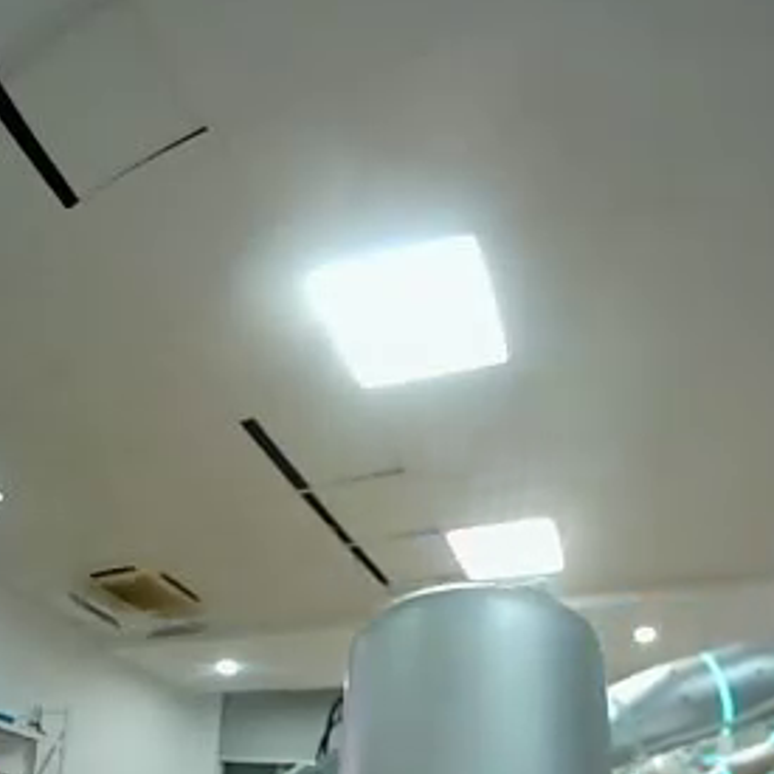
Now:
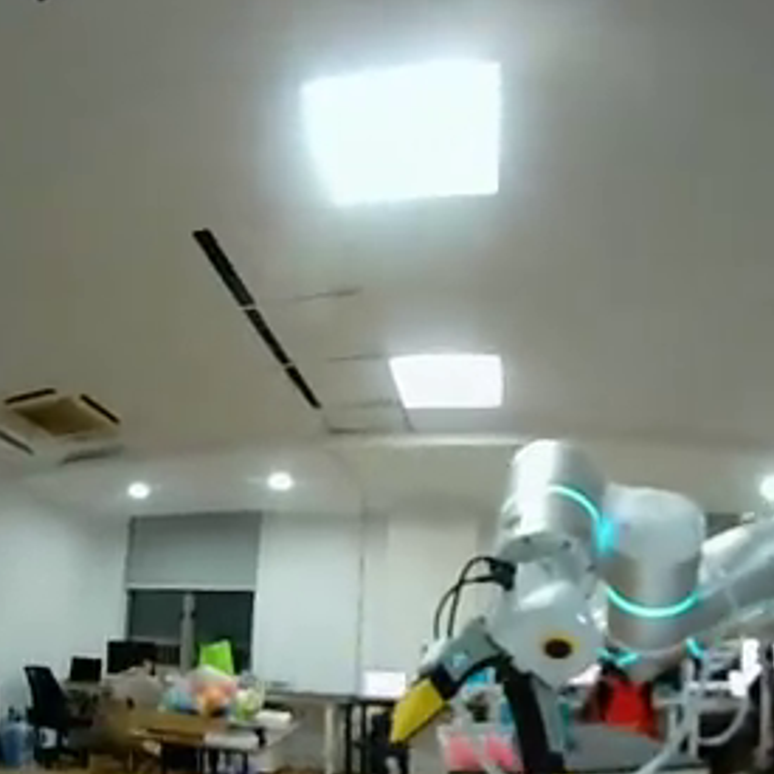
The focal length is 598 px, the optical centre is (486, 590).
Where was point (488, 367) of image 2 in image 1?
[543, 533]
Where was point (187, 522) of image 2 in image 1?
[276, 698]
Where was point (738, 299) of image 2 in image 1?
[766, 424]
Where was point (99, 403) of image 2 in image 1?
[179, 582]
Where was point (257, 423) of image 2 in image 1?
[331, 601]
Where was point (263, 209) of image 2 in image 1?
[300, 398]
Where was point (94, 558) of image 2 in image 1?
[187, 730]
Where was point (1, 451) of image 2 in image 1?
[89, 622]
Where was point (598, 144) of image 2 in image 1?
[589, 296]
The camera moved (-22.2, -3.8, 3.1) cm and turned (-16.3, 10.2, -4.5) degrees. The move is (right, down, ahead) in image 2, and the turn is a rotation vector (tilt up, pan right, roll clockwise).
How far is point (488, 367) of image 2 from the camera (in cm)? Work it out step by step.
Match in image 1: (543, 533)
Lens distortion: too large to triangulate
Depth by eye ~ 311.5 cm
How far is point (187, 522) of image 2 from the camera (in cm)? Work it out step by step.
Match in image 1: (276, 698)
Lens distortion: too large to triangulate
Depth by eye ~ 516.5 cm
